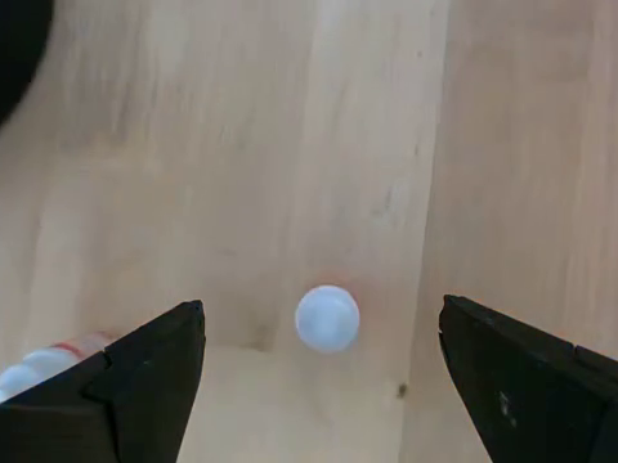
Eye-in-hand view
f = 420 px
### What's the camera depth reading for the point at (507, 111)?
About 5.8 inches from the camera.

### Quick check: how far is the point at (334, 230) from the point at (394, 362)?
Roughly 1.9 inches in a straight line.

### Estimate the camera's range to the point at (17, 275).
Estimated at 5.8 inches.

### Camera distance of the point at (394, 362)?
I'd say 5.6 inches.

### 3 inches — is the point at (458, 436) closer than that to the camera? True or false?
False.

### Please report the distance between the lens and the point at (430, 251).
Its depth is about 5.7 inches.

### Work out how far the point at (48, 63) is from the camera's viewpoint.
6.1 inches from the camera.

